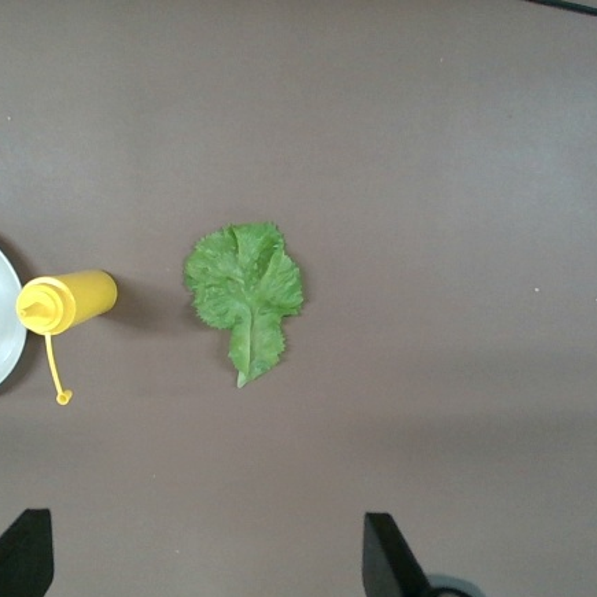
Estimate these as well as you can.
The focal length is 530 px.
(1) In the camera image, which way does the gripper travel when it goes straight from the green lettuce leaf near <244, 288> over to the yellow squeeze bottle near <69, 301>: left or right?
Solution: Left
(2) Should someone behind the camera, looking the same way, grab the yellow squeeze bottle near <69, 301> with their left or right hand if they want to reach across their body?
Solution: Right
